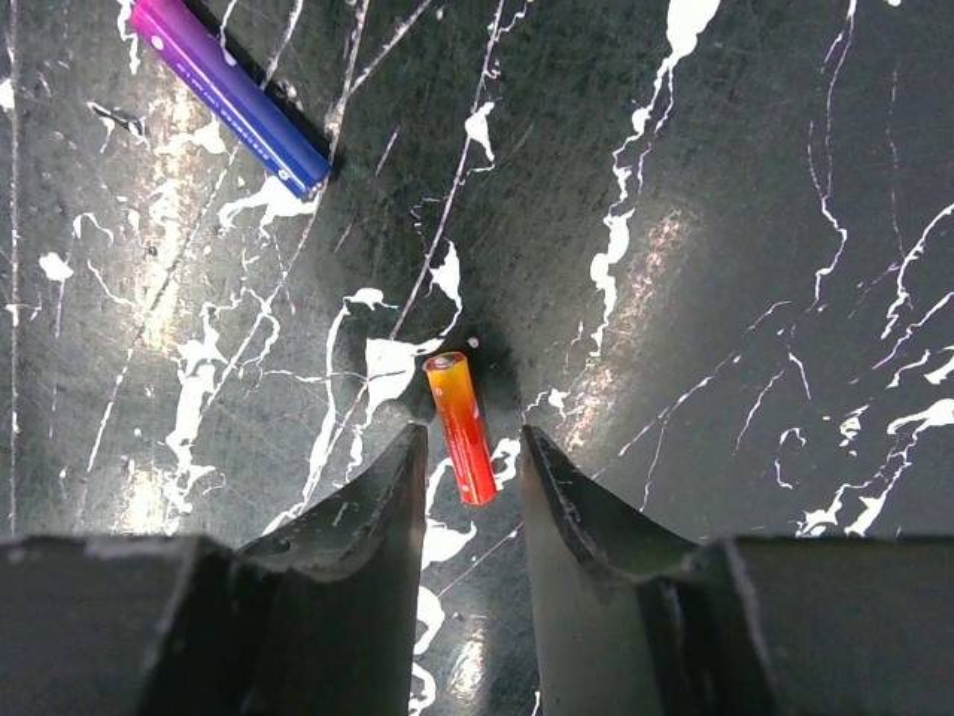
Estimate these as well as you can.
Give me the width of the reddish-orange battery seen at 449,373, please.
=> approximately 10 mm
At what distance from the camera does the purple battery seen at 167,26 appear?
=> approximately 106 mm
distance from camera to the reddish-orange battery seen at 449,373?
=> approximately 143 mm
